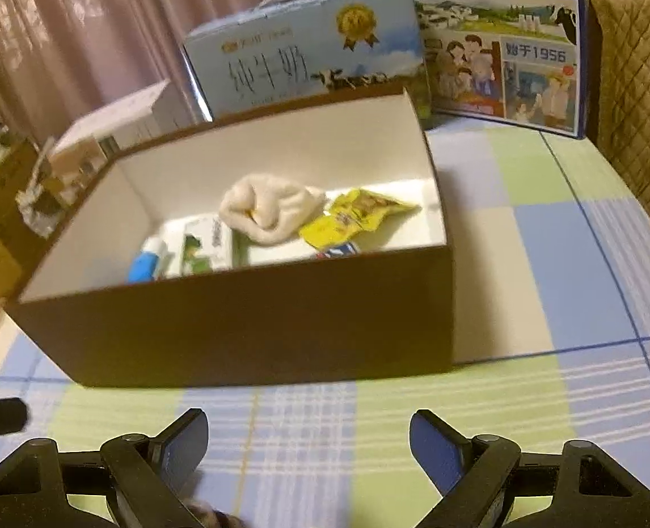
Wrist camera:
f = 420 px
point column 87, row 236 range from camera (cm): 39.6
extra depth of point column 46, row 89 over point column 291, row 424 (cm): 105.4
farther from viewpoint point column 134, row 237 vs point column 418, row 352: point column 134, row 237
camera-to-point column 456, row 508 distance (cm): 6.1
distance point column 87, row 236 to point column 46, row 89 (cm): 145.5
